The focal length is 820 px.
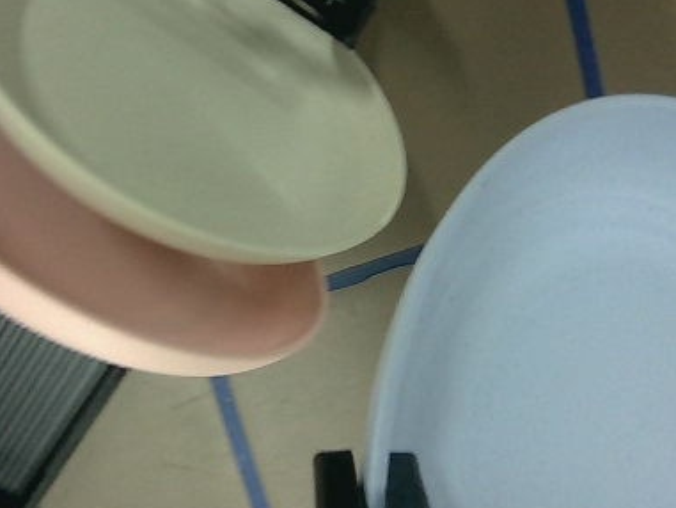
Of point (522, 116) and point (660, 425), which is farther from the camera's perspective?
point (522, 116)

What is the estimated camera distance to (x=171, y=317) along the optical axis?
0.883ft

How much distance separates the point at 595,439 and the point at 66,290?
0.154m

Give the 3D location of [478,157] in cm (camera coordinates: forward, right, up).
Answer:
(44.8, 7.6, 5.3)

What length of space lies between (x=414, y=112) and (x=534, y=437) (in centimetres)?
27.0

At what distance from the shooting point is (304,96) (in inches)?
15.23

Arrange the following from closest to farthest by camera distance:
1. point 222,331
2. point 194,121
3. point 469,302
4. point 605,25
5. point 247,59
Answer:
point 469,302, point 222,331, point 194,121, point 247,59, point 605,25

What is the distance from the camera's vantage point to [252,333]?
294mm

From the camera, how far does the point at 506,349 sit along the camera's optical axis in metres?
0.193

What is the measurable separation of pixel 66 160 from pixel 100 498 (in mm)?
291

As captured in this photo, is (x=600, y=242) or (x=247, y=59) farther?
(x=247, y=59)

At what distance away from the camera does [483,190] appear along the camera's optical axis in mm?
179

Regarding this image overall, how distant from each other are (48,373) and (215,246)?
0.211 metres

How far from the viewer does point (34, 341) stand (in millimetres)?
421

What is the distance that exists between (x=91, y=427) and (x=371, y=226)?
0.760 ft

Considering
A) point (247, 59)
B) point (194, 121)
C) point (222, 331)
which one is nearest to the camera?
point (222, 331)

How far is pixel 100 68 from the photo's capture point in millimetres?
314

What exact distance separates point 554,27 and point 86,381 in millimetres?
309

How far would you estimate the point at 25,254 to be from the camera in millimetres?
254

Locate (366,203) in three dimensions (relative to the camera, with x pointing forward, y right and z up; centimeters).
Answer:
(33.4, 1.1, 2.1)

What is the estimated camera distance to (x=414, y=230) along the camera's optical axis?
454mm

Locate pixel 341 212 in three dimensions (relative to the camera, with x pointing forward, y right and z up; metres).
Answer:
(0.327, 0.001, 0.017)

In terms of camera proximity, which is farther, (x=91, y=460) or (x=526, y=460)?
(x=91, y=460)
